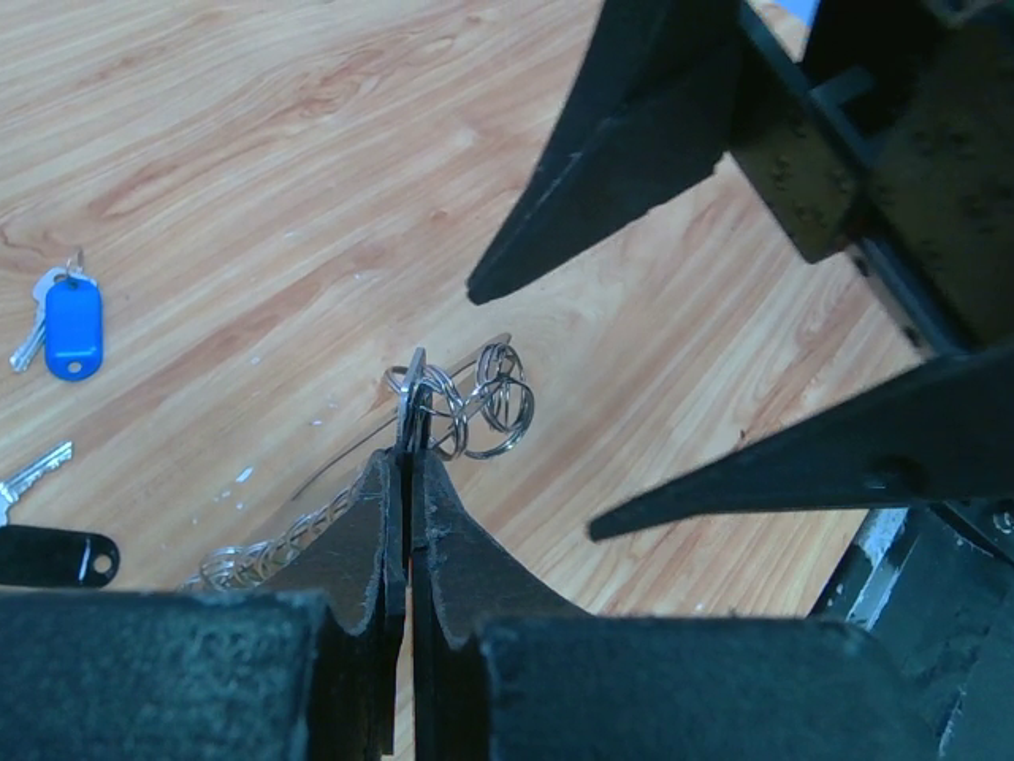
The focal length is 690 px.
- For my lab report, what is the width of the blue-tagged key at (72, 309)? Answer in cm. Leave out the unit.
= 2.3
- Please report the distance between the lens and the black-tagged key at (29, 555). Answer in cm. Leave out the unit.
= 24.5
